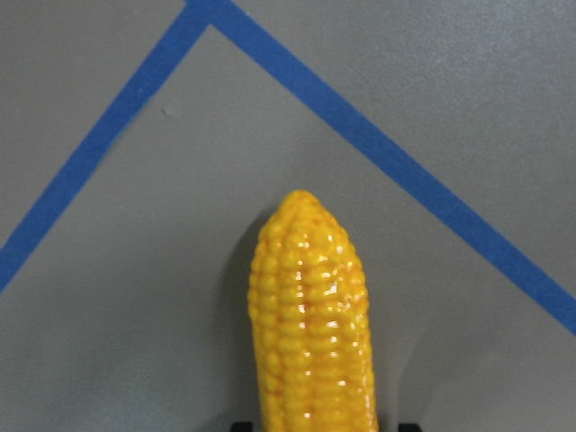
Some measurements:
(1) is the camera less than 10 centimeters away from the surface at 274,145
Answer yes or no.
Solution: No
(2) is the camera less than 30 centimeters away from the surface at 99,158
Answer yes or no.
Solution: Yes
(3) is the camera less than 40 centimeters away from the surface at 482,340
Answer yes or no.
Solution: Yes
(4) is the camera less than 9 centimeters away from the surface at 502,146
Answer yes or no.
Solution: No
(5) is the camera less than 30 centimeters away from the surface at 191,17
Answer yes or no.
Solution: Yes
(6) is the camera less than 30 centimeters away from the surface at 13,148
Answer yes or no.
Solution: Yes
